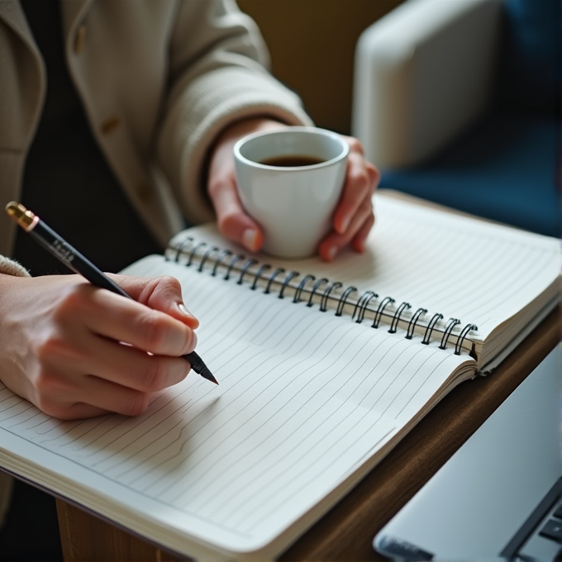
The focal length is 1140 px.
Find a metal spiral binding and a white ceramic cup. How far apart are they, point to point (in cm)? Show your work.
Metal spiral binding: at (321, 293), depth: about 74.8 cm
White ceramic cup: at (292, 186), depth: about 76.9 cm
Difference in the image plane: about 7.4 cm
Depth difference = 76.9 - 74.8 = 2.1 cm
Distance = sqrt(difference in the image plane^2 + depth difference^2) = sqrt(7.4^2 + 2.1^2) = 7.7 cm
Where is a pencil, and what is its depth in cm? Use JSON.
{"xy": [80, 265], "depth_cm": 62.5}
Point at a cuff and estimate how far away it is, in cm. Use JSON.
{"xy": [211, 120], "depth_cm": 87.9}
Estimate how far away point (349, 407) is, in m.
0.650
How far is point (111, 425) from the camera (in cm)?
64.1
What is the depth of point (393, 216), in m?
0.863
